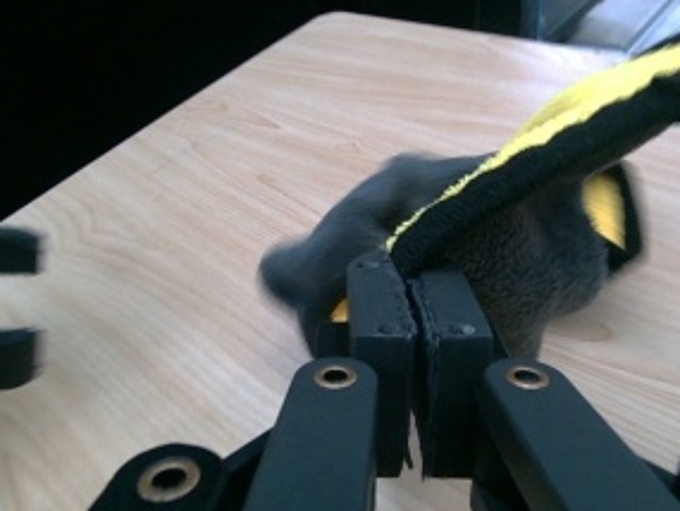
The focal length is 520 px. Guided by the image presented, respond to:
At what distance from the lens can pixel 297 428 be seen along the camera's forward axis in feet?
0.20

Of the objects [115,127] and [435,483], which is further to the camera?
[115,127]

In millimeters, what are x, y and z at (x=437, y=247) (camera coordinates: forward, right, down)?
(99, 19, -2)

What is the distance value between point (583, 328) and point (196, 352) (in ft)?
0.66

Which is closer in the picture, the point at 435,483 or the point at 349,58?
the point at 435,483

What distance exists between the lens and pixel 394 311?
0.278ft

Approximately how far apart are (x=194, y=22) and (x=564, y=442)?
99.9cm

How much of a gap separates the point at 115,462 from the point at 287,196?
19.4 cm

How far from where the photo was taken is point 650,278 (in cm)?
25.4

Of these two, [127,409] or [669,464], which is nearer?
[669,464]

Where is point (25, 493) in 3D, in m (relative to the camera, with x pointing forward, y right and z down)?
(0.251, -0.151, 0.114)

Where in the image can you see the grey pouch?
(473,232)

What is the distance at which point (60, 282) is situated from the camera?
0.36 metres

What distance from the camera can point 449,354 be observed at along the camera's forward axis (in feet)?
0.25

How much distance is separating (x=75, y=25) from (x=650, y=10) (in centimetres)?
173.2

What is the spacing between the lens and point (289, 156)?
1.312 feet

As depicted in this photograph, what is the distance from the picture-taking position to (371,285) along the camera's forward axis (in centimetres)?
9.4

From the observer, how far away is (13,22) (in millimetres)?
714
